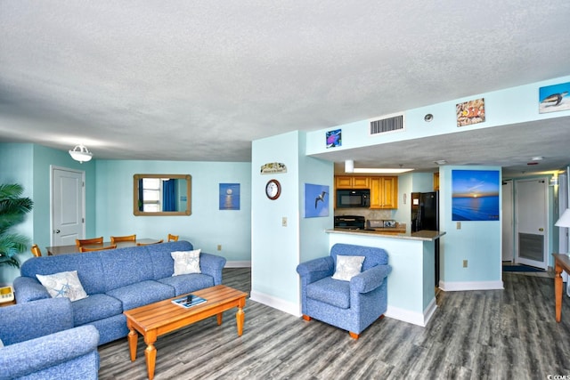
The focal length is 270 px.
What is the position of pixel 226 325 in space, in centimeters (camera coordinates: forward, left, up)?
(316, 68, -158)

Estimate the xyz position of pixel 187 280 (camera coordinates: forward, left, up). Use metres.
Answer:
(3.31, 1.19, -1.11)

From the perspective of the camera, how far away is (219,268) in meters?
3.54

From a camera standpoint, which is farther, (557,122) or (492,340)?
(492,340)

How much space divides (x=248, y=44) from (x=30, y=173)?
4.67 metres

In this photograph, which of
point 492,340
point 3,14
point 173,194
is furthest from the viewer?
point 173,194

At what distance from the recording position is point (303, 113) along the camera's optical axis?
286cm

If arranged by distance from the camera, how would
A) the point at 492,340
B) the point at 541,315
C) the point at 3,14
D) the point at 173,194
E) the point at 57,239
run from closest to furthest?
the point at 3,14 < the point at 492,340 < the point at 541,315 < the point at 57,239 < the point at 173,194

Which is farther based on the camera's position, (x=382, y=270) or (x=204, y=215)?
(x=204, y=215)

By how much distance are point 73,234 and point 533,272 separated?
9075 millimetres

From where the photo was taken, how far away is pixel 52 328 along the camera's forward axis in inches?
80.7

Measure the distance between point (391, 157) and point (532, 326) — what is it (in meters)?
2.54

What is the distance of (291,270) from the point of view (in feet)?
11.6

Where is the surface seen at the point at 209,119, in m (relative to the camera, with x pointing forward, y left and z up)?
(3.07, 0.85, 0.80)

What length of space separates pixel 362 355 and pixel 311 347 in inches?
19.1

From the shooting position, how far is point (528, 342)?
277 cm

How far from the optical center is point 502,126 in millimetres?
2301

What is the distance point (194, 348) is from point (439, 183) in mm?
4595

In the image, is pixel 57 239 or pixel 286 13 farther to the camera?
pixel 57 239

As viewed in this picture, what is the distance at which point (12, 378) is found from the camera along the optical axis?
1.43m

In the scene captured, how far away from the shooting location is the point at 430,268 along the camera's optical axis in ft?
11.5

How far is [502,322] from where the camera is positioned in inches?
128

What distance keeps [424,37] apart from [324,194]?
257 centimetres
